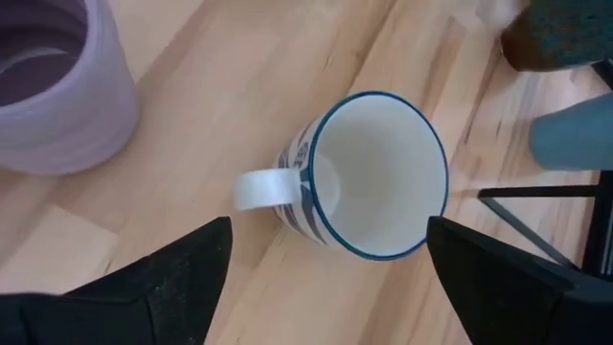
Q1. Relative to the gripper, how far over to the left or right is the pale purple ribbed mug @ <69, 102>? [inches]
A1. Best guess: 3.8 inches to the left.

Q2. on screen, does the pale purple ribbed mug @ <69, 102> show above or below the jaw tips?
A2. In the photo, the pale purple ribbed mug @ <69, 102> is above the jaw tips.

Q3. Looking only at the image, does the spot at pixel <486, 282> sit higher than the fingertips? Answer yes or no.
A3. No.

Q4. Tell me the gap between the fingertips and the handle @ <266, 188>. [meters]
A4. My estimate: 0.046 meters.

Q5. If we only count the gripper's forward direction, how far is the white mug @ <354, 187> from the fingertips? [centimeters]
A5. The white mug @ <354, 187> is 13.4 centimeters ahead.

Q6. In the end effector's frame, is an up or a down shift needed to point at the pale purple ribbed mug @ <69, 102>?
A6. It's up in the gripper's frame.

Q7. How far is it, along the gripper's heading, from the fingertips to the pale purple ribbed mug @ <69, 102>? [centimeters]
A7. 1.8 centimeters.

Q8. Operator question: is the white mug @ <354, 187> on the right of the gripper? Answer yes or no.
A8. yes

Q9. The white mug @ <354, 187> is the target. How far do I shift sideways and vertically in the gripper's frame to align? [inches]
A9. It's 1.2 inches to the right and 1.6 inches down.

